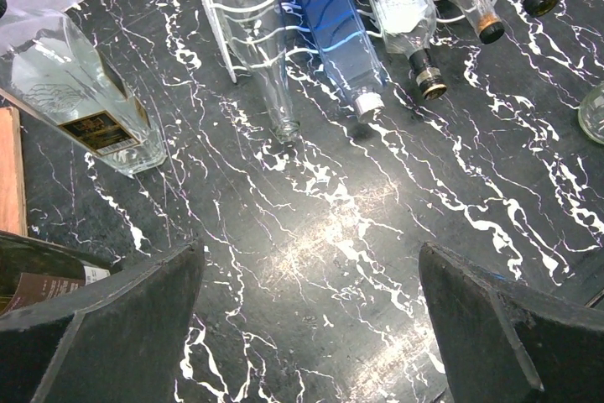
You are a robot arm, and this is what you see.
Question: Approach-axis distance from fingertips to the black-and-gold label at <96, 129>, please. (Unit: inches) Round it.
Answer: ~8 inches

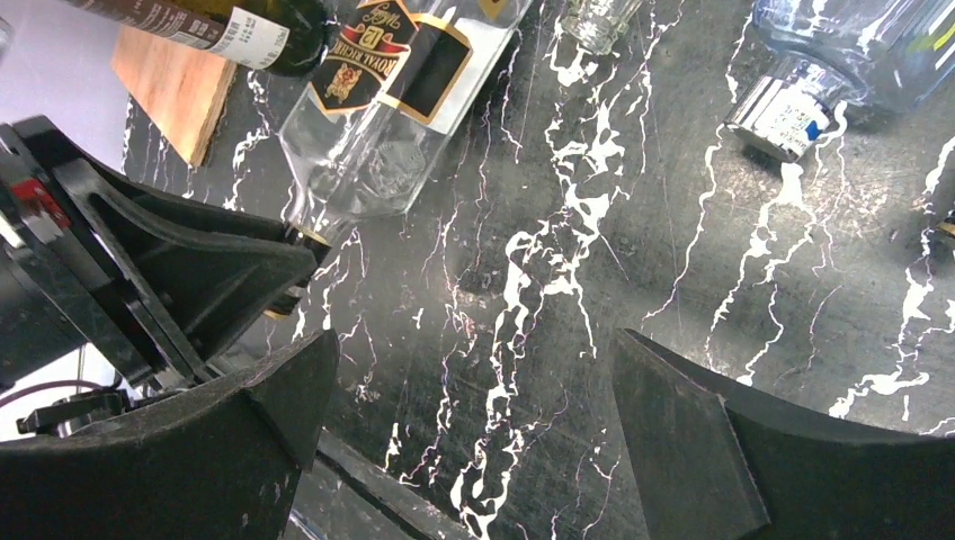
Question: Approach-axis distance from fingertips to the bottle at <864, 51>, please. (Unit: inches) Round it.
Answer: ~3 inches

